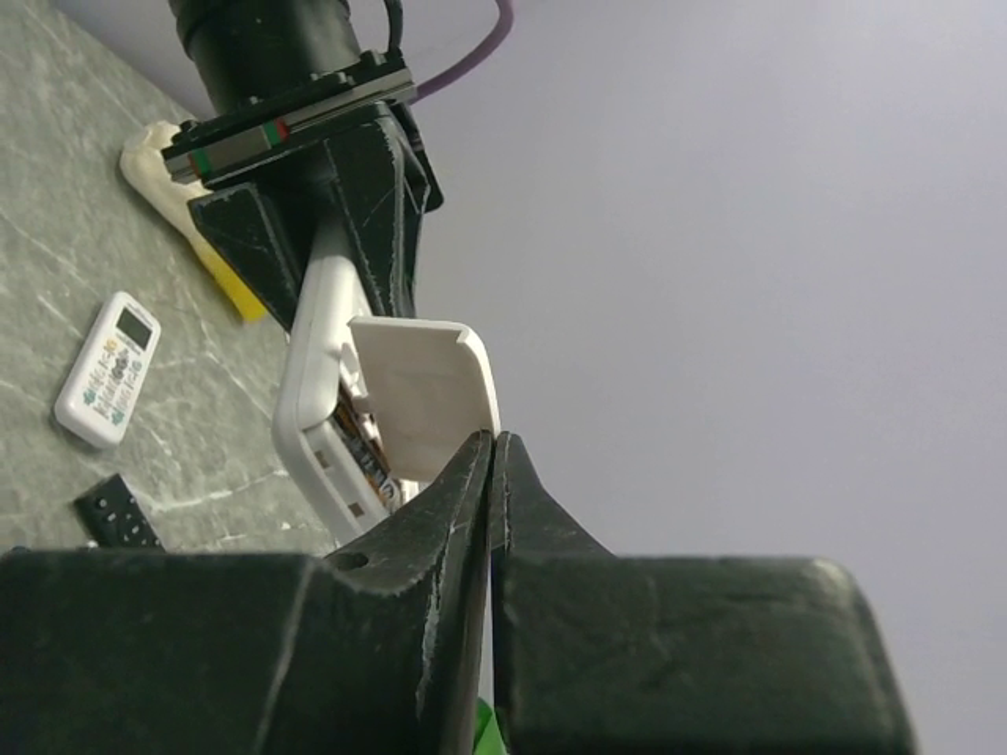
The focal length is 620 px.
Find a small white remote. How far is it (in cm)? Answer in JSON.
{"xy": [107, 370], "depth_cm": 45.0}
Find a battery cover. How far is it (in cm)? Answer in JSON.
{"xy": [414, 378], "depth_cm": 14.5}
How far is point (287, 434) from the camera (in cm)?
13.1
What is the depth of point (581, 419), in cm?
71.7
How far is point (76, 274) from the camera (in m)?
0.479
